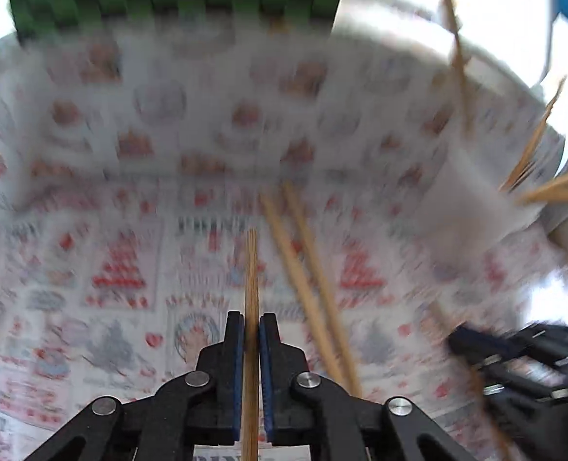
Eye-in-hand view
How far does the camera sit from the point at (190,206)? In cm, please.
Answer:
23.2
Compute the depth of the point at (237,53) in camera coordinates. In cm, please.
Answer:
16.2
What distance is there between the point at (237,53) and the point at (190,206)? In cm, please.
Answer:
12.5
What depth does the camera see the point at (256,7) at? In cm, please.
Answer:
12.2
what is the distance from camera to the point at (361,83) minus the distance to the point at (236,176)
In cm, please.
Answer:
-6.0
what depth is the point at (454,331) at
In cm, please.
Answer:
20.5
